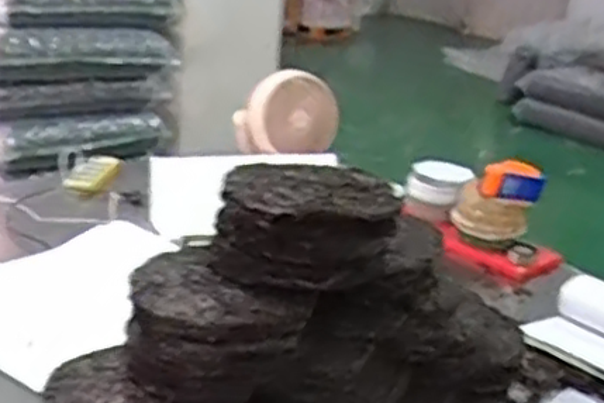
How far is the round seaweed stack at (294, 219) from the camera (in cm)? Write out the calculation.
Opposite edges: (215, 223), (394, 233)
True size ≈ 21.3 cm
Apparent size = √((394 − 215)² + (233 − 223)²) = 179 px
Focal length ≈ 840 px
Depth = focal length × true size ÷ apparent size = 840 × 21.3 ÷ 179 = 100.0 cm
